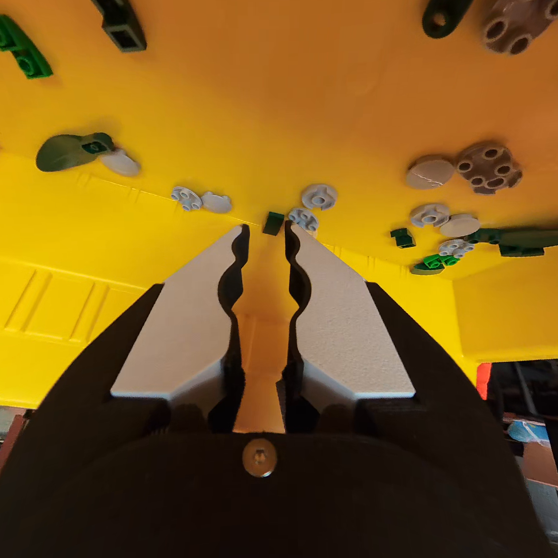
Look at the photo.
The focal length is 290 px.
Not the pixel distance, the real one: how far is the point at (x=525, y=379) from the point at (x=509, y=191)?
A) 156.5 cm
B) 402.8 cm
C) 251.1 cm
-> C)
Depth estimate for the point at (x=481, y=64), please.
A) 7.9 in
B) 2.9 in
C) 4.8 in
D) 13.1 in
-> B)
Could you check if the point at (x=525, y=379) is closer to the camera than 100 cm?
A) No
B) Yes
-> A)
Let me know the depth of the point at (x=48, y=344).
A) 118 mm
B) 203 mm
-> A)
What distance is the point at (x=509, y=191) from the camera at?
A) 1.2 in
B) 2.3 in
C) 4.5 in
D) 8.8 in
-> C)
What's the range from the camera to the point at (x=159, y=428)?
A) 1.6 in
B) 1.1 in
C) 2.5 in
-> C)
